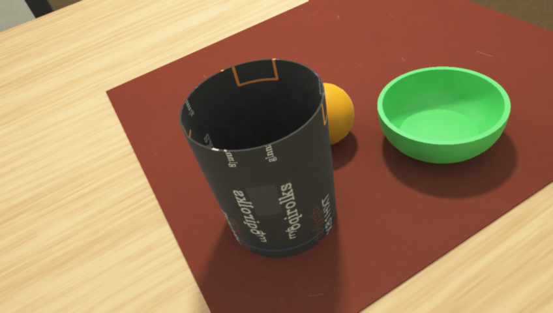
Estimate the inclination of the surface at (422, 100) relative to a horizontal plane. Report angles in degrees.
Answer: 52
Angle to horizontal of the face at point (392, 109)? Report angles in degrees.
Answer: 64
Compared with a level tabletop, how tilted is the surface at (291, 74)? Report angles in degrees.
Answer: 89
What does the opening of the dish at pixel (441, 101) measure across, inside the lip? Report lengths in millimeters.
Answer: 95
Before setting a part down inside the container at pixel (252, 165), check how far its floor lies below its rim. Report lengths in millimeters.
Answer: 111
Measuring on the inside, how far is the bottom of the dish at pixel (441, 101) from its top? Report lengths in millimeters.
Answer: 35
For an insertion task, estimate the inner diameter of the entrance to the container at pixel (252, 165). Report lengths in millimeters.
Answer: 92
